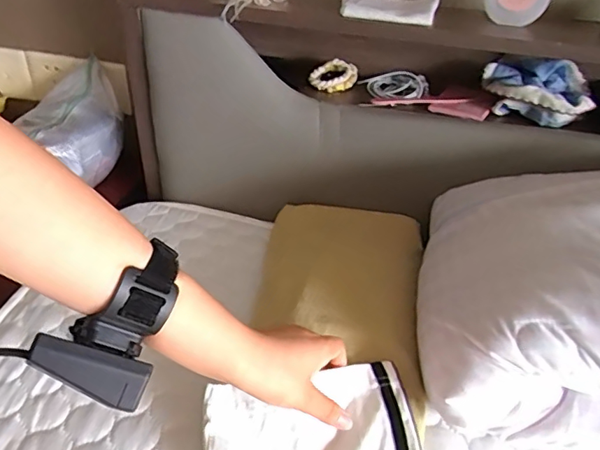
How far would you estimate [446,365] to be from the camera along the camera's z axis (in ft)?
1.390

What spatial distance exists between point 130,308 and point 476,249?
30.7 cm

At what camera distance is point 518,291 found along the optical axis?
41.1 cm

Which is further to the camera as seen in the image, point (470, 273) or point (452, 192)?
point (452, 192)

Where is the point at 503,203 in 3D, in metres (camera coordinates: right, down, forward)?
(0.201, -0.021, 0.509)

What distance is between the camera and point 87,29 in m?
0.786

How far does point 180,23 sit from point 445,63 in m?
0.325

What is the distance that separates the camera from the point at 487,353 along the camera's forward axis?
40.1cm

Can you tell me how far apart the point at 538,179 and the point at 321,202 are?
0.259 meters

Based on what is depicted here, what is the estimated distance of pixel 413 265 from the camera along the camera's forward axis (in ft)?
1.982

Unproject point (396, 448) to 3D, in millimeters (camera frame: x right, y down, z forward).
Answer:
(79, 183, 421)

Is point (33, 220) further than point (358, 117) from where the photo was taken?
No

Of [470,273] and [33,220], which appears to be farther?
[470,273]

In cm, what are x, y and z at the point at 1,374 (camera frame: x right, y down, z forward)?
(-28.1, 14.0, 48.4)

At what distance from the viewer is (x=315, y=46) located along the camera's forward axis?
678 millimetres

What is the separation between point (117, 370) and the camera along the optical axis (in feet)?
1.012

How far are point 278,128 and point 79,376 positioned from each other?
381mm

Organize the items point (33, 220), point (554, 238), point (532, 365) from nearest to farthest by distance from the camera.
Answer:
point (33, 220) → point (532, 365) → point (554, 238)

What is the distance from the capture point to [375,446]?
1.374 feet

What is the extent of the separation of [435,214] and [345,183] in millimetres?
126

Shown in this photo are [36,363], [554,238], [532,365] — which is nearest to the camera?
[36,363]

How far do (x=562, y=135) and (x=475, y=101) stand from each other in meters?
0.109

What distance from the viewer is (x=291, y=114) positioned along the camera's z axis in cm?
60.8
